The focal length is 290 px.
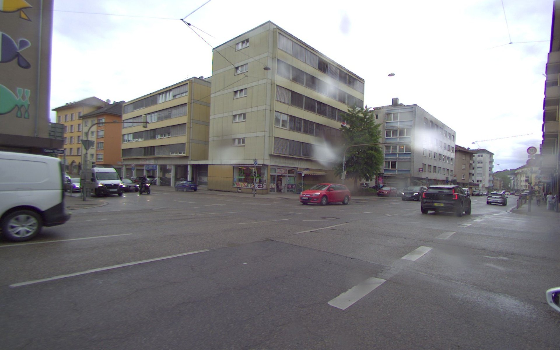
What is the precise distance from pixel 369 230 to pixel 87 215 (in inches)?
285

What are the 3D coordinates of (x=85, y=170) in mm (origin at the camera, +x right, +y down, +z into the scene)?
(-4630, -148, 6774)

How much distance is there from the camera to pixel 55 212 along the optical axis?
6.25m

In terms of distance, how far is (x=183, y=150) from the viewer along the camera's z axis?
145 ft

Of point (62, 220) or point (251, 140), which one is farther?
point (251, 140)

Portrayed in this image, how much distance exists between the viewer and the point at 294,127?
126 ft

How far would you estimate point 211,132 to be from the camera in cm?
4024

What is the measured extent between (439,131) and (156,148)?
59514 mm

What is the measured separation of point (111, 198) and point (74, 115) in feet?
248

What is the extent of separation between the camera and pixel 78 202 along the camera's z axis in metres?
6.57

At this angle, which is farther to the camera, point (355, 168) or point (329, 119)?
point (329, 119)

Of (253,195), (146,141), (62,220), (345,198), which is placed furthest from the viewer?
(146,141)

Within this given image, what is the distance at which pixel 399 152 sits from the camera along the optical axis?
5173 cm

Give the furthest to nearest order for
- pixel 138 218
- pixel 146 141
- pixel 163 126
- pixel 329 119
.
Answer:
pixel 146 141 → pixel 163 126 → pixel 329 119 → pixel 138 218

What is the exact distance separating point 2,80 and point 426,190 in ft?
78.5

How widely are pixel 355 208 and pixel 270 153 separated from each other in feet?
65.0

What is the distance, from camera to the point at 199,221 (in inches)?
360

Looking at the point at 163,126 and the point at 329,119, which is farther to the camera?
the point at 163,126

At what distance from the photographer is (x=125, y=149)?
60.0 metres

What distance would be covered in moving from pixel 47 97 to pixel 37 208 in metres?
16.2

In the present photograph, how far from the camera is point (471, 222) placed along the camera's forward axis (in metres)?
10.6

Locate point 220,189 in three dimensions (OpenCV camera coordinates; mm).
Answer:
(-8214, 1576, 38361)

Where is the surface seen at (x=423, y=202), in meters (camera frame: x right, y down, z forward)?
(7.06, 1.22, 14.33)
